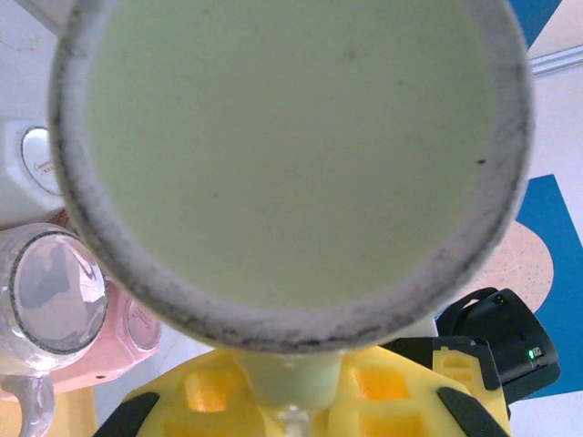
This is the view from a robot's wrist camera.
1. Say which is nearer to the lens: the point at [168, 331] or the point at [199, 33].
the point at [199, 33]
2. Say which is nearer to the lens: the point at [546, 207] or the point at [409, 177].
the point at [409, 177]
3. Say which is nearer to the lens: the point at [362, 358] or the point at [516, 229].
the point at [362, 358]
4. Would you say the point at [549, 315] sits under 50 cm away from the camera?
no
